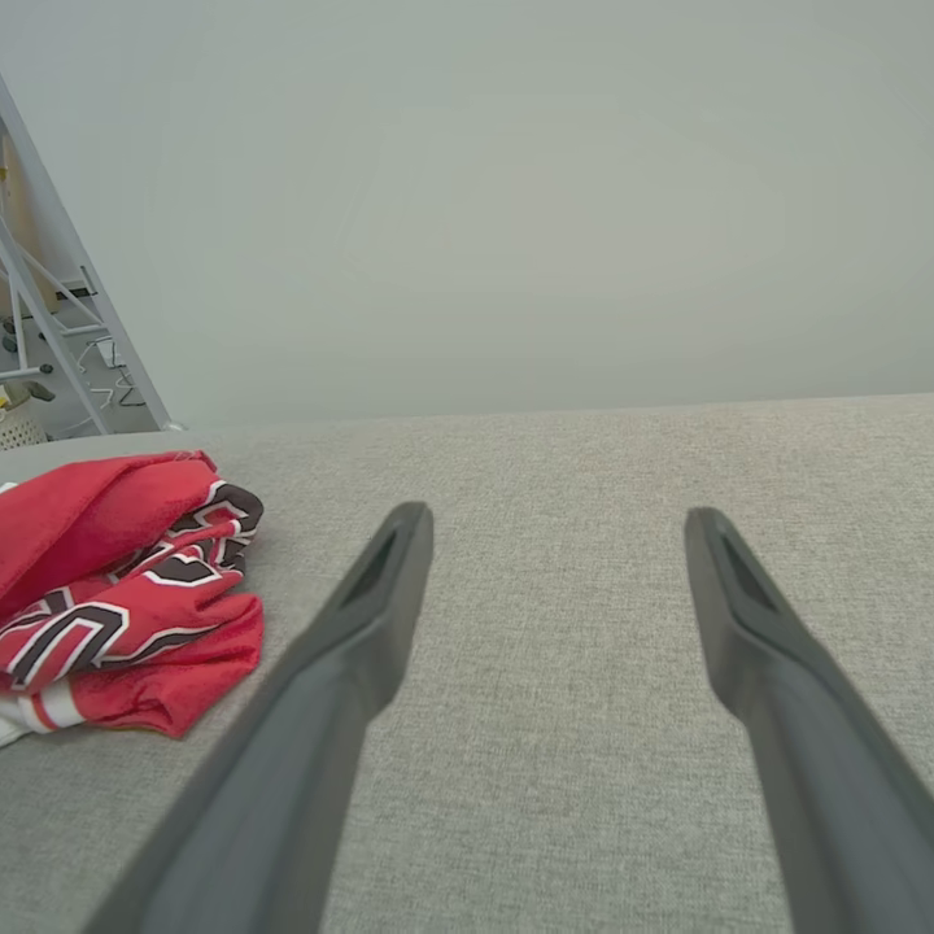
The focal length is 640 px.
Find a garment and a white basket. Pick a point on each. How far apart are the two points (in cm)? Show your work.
Garment: pixel (61, 614), depth ≈ 23.7 cm
White basket: pixel (14, 430), depth ≈ 136.1 cm
Difference in the image plane ≈ 96.7 cm
Depth difference = 136.1 - 23.7 = 112.4 cm
Straight-line distance = sqrt(difference in the image plane^2 + depth difference^2) = sqrt(96.7^2 + 112.4^2) = 148.3 cm
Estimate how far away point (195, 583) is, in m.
0.257
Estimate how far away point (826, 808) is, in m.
0.060
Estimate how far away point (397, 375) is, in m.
0.723
